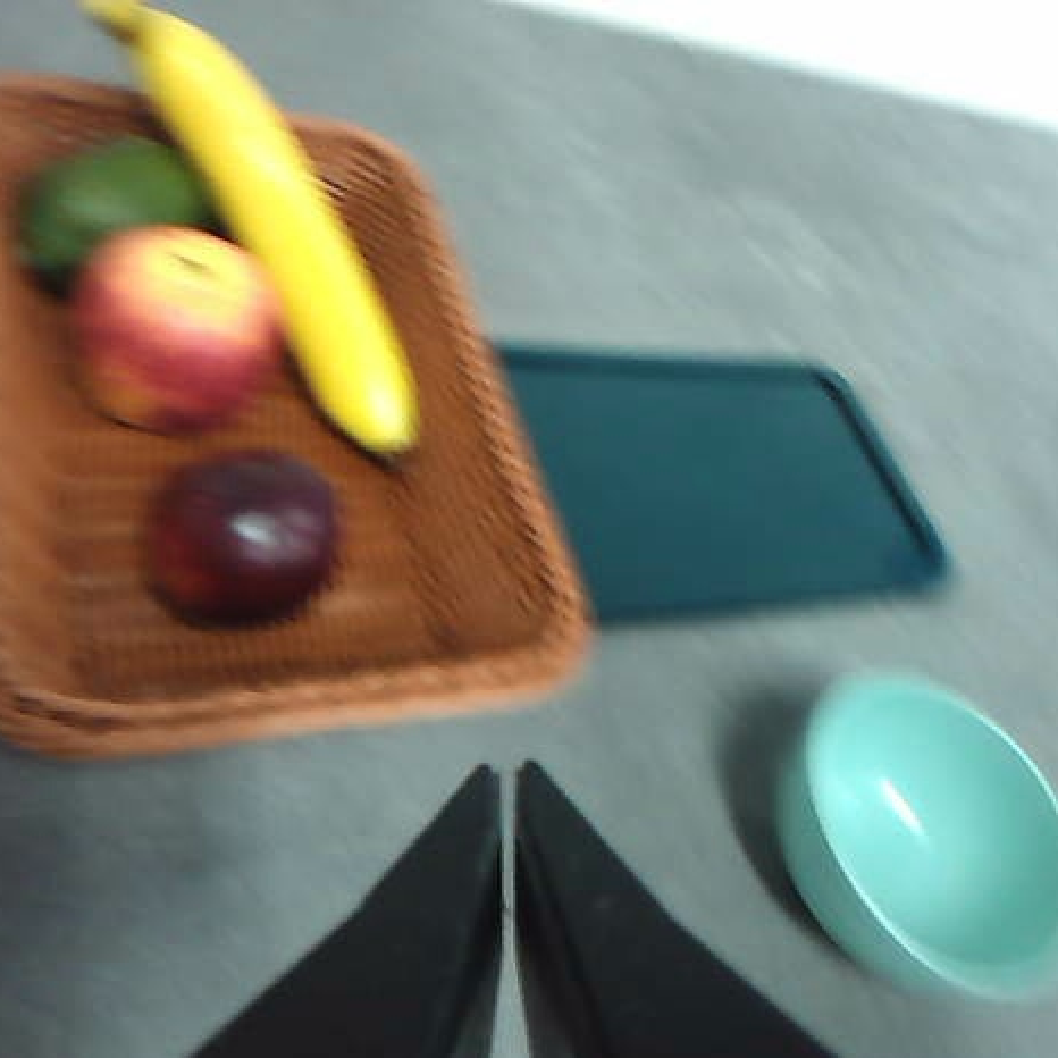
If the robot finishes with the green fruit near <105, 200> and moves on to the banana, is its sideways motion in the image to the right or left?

right

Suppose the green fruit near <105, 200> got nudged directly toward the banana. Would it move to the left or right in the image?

right

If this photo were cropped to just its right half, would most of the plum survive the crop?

no

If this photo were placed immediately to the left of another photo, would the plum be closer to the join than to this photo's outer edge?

no

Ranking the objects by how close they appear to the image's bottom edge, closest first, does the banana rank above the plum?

no

